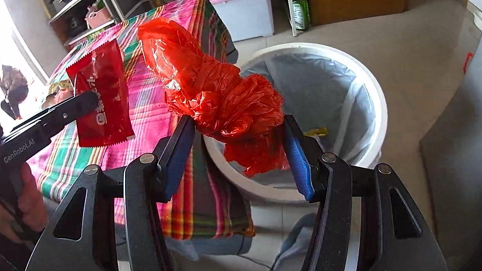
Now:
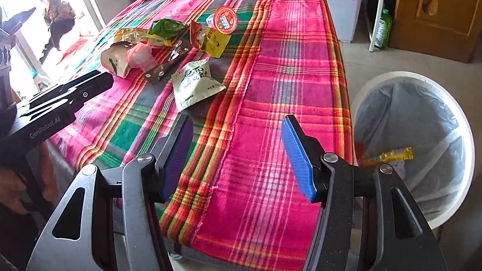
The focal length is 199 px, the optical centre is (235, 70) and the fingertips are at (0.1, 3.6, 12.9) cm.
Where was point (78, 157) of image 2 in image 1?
[38, 180]
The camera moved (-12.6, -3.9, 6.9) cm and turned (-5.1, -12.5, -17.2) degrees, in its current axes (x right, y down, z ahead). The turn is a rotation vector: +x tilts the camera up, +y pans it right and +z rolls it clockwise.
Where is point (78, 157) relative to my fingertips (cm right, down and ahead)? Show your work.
Same point in image 1: (38, 180)
Lens distortion: large, but it has little effect on this depth
Without the rotation = (38, 180) rotated by (5.1, 12.5, 17.2) degrees = (98, 98)
Parallax in y = 98 - 157 = -59 px
Pixels from centre = 98 - 70 = 28 px
Depth = (focal length * move down - pixels from centre * move ahead) / parallax = (199 * (-3.9) - 28 * 6.9) / (-59) = (-776.1 - 193.2) / (-59) = -969.3 / (-59) = 16.4 cm
Right of the camera: about -18.7 cm
Down from the camera: about 10.3 cm
From the fingertips = (right, down, depth) - fingertips = (-18.7, 10.3, 16.4) - (0.1, 3.6, 12.9) = (-18.8, 6.7, 3.5) cm
Between the fingers? no
